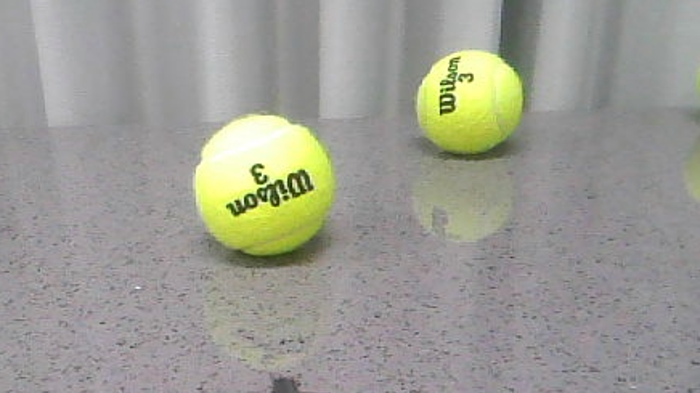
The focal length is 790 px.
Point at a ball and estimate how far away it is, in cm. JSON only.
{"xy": [471, 92], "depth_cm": 50.0}
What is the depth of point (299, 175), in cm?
36.2
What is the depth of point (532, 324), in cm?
31.8
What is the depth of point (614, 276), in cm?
35.5
